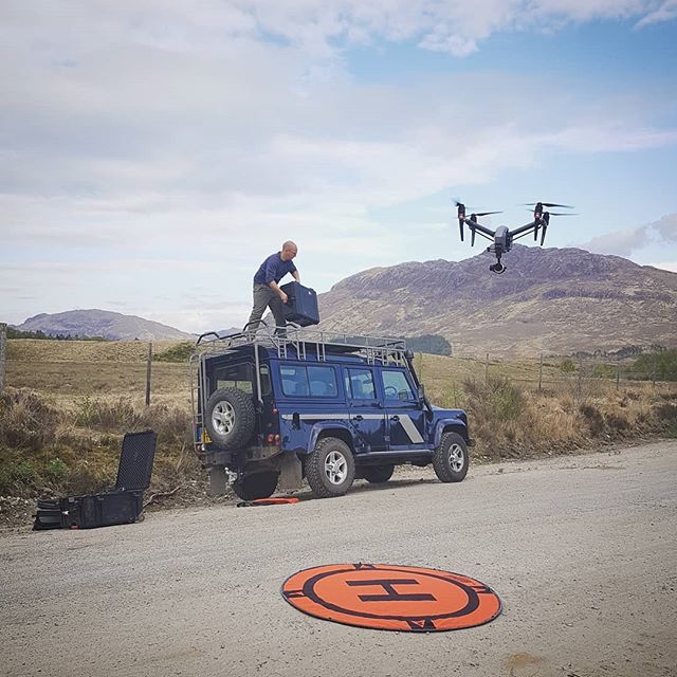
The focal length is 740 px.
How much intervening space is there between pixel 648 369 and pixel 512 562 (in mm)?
52771

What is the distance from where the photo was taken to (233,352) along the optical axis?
11117 millimetres

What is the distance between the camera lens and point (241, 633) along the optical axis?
14.6 ft

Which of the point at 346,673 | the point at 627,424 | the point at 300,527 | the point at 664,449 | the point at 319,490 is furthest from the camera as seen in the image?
the point at 627,424

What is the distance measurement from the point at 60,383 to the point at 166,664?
28.9 metres

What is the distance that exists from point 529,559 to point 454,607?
1.66 meters

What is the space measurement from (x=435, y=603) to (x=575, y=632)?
3.08 ft

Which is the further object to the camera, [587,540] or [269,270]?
[269,270]

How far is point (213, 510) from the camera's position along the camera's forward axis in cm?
1028

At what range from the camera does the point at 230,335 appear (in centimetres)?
1102

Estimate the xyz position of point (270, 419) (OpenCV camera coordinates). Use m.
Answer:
(-0.96, 1.14, 10.43)

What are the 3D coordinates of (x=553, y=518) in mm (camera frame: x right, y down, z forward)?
(2437, 2042, 8367)

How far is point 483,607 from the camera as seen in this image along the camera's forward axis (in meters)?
5.01

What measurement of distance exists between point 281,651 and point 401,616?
97 cm

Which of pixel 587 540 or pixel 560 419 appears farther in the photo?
pixel 560 419

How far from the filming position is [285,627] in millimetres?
4547

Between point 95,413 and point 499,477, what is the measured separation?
25.1 feet

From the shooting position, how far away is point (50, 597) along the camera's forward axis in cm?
527

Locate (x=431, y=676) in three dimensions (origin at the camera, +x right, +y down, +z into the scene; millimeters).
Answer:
(486, 1775, 3883)

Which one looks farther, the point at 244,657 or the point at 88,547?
the point at 88,547

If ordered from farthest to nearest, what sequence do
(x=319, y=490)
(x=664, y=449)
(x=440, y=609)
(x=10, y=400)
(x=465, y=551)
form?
(x=664, y=449), (x=10, y=400), (x=319, y=490), (x=465, y=551), (x=440, y=609)

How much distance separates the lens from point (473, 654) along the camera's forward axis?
166 inches

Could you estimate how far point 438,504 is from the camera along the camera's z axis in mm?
9773
